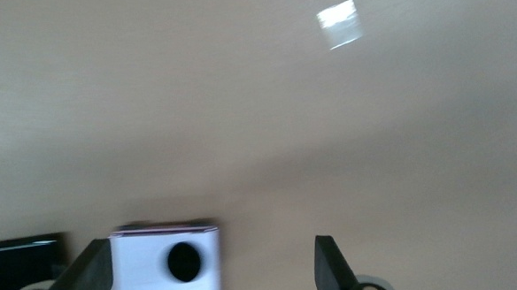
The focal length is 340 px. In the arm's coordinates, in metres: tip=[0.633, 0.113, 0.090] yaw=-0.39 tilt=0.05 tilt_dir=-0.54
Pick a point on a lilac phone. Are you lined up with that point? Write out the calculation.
Lilac phone: pixel (165, 270)
Spot straight below the gripper: (216, 184)
Offset right in the image ~ -0.040 m
Offset up in the image ~ -0.059 m
Image right, in the arm's axes = (cos(yaw), sin(yaw)) = (cos(-0.39), sin(-0.39)) = (0.925, -0.380)
Image up, in the arm's axes = (-sin(yaw), cos(yaw)) = (0.380, 0.925)
Move = offset right * image right + offset up * image up = -0.040 * (0.925, -0.380) + (-0.059) * (0.380, 0.925) = (-0.059, -0.039) m
Goal = tip + move = (0.633, 0.113) + (-0.059, -0.039) = (0.574, 0.074) m
Length of the move = sqrt((-0.059)**2 + (-0.039)**2) = 0.071 m
Lined up (within 0.02 m)? 0.071 >= 0.02, so no
